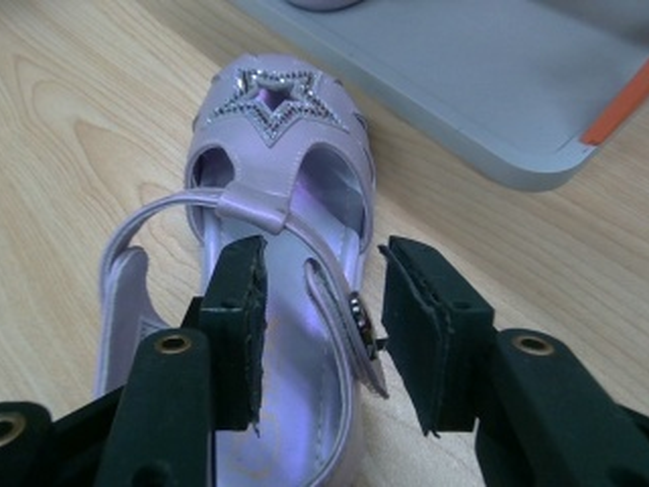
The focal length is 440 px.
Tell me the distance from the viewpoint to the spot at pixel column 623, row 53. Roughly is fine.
About 22 cm.
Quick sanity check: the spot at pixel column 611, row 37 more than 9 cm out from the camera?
Yes.
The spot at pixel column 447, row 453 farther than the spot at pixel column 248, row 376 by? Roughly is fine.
About 7 cm.
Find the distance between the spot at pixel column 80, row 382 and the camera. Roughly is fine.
About 14 cm.
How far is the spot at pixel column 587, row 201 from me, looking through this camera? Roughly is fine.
About 18 cm.
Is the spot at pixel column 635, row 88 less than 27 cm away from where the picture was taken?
Yes.
